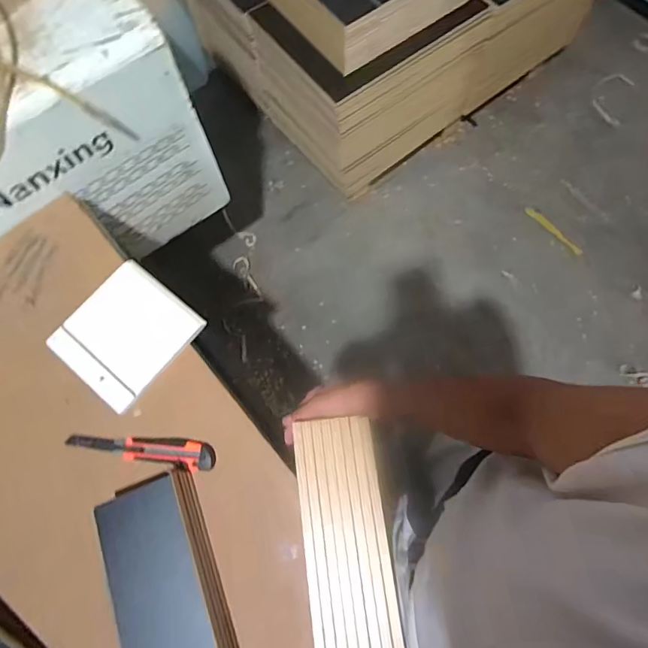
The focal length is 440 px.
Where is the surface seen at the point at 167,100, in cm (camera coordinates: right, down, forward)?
(-29.4, -42.0, 82.1)

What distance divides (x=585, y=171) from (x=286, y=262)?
1.402 meters

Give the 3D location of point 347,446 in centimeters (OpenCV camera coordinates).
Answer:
(3.1, 15.8, 56.4)

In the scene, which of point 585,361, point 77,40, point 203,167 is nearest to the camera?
point 77,40

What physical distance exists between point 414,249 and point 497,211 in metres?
0.397

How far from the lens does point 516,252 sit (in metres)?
1.706

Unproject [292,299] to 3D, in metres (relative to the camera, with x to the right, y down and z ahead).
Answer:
(-0.119, -0.093, 1.669)

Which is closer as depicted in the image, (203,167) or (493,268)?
(203,167)

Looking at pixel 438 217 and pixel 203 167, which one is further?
pixel 438 217

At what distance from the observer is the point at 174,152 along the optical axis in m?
0.951

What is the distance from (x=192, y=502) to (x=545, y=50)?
6.718 feet

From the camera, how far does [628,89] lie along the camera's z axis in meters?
1.840

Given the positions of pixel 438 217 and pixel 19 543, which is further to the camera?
pixel 438 217

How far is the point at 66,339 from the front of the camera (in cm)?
73.4

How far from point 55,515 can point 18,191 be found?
0.603m

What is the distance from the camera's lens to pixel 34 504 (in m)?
0.798

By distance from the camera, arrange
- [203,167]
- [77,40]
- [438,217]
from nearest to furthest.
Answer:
[77,40]
[203,167]
[438,217]

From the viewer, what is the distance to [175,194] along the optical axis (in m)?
1.041

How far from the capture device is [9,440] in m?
0.776

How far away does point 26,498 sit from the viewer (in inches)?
31.12

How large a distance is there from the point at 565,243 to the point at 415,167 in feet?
2.140

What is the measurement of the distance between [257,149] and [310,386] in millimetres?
1026

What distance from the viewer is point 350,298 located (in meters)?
1.632
